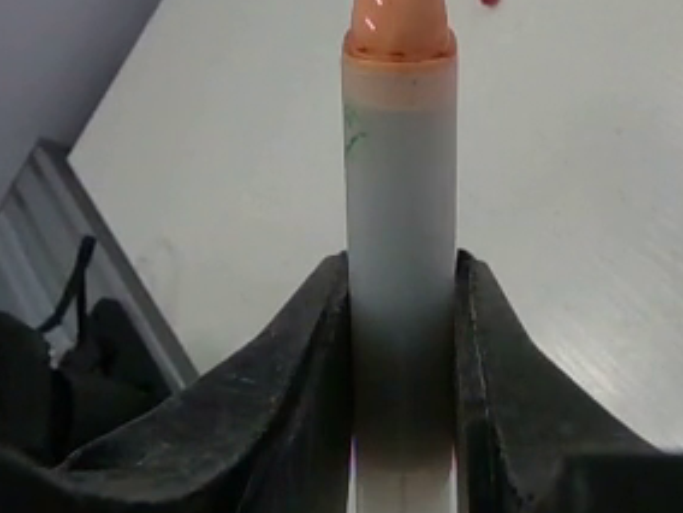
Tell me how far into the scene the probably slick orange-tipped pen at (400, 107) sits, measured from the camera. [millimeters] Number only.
113
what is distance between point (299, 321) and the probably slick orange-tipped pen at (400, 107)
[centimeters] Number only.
2.8
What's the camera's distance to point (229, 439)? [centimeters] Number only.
8.2
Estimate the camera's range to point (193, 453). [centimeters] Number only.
7.7
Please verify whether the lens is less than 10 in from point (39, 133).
no
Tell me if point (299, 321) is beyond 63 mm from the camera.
yes
